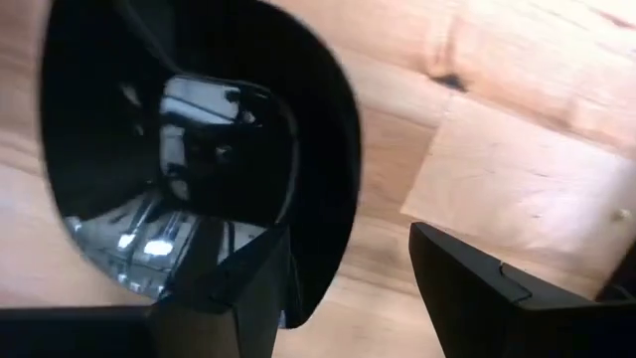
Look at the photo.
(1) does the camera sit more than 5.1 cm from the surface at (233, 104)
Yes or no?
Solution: Yes.
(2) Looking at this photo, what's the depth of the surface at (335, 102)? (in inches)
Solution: 4.2
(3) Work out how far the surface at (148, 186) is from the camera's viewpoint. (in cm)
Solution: 11.3
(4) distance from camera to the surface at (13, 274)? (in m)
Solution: 0.128
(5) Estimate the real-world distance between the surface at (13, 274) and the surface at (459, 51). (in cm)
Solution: 18.8
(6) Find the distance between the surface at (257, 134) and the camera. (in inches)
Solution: 4.3
